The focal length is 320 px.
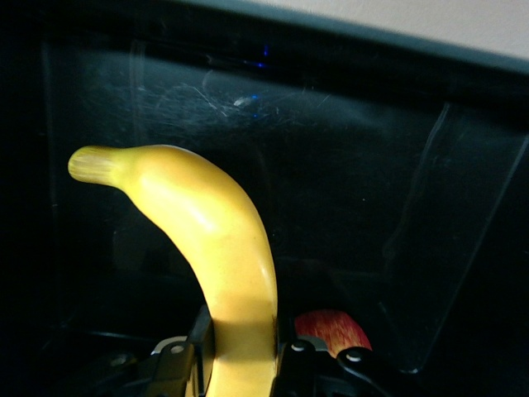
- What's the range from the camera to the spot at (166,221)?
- 0.131 m
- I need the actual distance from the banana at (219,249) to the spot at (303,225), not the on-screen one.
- 0.099 m
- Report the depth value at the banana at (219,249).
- 0.128 m
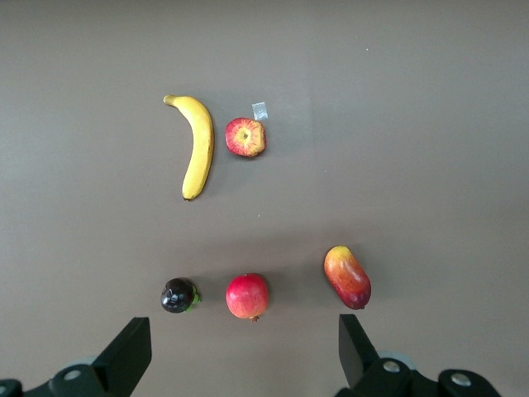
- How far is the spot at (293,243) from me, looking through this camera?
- 0.606 m
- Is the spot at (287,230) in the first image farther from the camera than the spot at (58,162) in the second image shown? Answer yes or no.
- no
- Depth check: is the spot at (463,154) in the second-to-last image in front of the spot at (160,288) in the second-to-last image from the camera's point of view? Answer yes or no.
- yes
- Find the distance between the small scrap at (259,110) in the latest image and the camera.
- 0.574 m
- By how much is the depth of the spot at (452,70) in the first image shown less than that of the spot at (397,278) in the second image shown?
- 0.462 m
